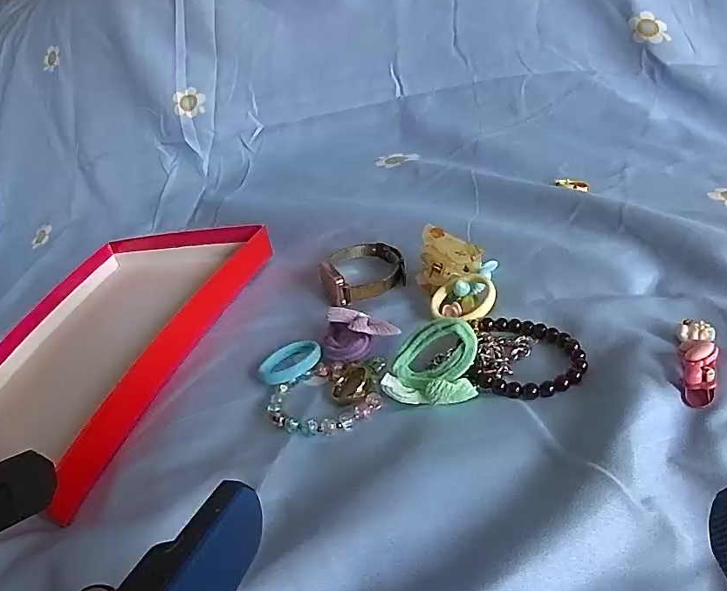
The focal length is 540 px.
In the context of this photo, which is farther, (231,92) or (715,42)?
(231,92)

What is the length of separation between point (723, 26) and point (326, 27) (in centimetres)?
50.2

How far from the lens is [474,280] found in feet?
1.018

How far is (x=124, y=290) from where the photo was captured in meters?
0.482

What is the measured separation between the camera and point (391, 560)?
173 mm

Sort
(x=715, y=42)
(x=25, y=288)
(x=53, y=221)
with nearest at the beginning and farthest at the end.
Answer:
(x=715, y=42)
(x=25, y=288)
(x=53, y=221)

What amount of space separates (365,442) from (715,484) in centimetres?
15.0

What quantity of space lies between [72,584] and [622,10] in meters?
0.709

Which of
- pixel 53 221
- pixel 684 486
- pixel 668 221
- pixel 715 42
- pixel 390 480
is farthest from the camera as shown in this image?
pixel 53 221

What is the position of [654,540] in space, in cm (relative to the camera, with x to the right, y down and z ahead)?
(9.6, 8.4, 14.8)

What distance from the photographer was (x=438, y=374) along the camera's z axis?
24.5 cm

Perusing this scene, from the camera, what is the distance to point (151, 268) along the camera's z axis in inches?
19.95

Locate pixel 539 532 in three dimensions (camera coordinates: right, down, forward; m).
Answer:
(0.057, 0.080, 0.161)

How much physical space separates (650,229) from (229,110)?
56.3cm

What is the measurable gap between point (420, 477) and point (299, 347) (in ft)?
0.444

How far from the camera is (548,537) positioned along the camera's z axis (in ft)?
0.517

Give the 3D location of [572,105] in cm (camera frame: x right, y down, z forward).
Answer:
(21.7, -21.0, 52.2)

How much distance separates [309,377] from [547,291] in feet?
0.481

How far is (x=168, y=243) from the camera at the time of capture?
19.66 inches

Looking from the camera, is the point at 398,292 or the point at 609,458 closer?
the point at 609,458

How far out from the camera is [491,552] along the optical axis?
0.534 ft

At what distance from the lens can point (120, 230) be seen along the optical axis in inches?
26.84

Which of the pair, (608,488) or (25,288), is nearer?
(608,488)
